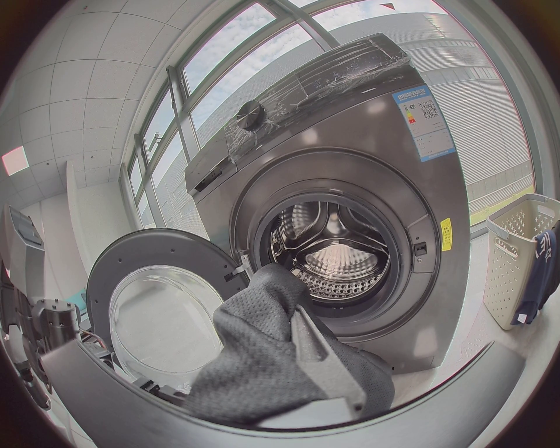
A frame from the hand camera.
Tell me how far into the scene point (293, 193) sits, measured from the camera. Round it.
Roughly 27 cm.

is point (288, 234) nearer to camera compared to point (311, 136)
No.

Estimate the distance from the camera to point (316, 242). Round it.
Roughly 59 cm.

